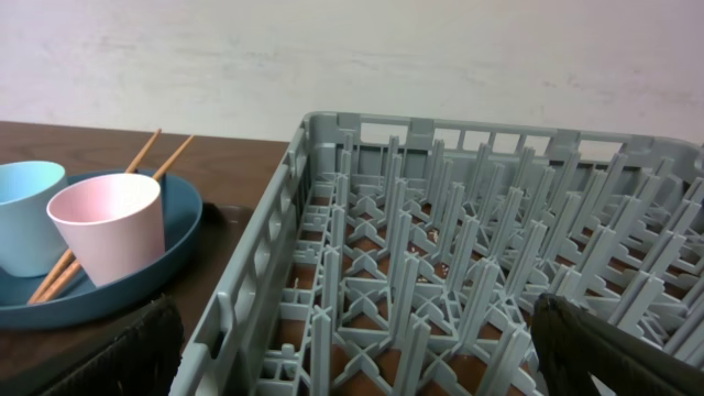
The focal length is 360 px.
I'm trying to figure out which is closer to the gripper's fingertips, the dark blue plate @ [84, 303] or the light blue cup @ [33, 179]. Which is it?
The dark blue plate.
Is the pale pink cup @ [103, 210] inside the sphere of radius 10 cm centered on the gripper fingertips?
No.
